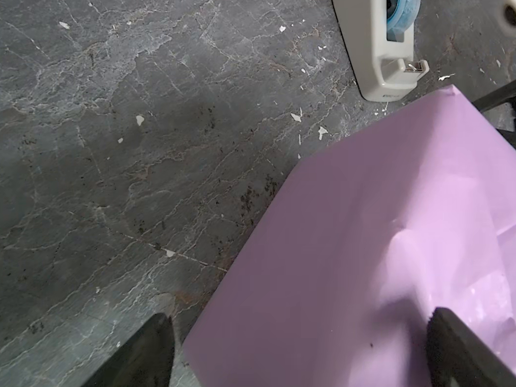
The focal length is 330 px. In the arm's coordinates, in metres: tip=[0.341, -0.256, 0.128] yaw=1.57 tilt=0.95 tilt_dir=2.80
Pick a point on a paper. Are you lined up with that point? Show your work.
Paper: pixel (370, 274)
Spot straight below the gripper: (297, 336)
Offset right in the image ≈ 0.014 m
Offset up in the image ≈ 0.015 m
Image right, in the arm's axes = (cos(yaw), sin(yaw)) = (cos(1.57), sin(1.57)) = (0.001, 1.000)
Image up, in the arm's axes = (-sin(yaw), cos(yaw)) = (-1.000, 0.001)
Move = offset right * image right + offset up * image up = 0.014 * (0.001, 1.000) + 0.015 * (-1.000, 0.001) = (-0.015, 0.014) m
Target = tip + move = (0.341, -0.256) + (-0.015, 0.014) = (0.326, -0.242) m
Distance to move = sqrt((-0.015)^2 + 0.014^2) = 0.021 m
Lined up (within 0.02 m)? 0.021 >= 0.02, so no
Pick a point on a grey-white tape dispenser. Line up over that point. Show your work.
Grey-white tape dispenser: pixel (381, 30)
Spot straight below the gripper: (297, 336)
Offset right in the image ≈ 0.116 m
Offset up in the image ≈ 0.208 m
Image right, in the arm's axes = (cos(yaw), sin(yaw)) = (cos(1.57), sin(1.57)) = (0.001, 1.000)
Image up, in the arm's axes = (-sin(yaw), cos(yaw)) = (-1.000, 0.001)
Move = offset right * image right + offset up * image up = 0.116 * (0.001, 1.000) + 0.208 * (-1.000, 0.001) = (-0.208, 0.116) m
Target = tip + move = (0.341, -0.256) + (-0.208, 0.116) = (0.133, -0.140) m
Distance to move = sqrt((-0.208)^2 + 0.116^2) = 0.238 m
Lined up before moving (within 0.02 m)? 0.238 >= 0.02, so no
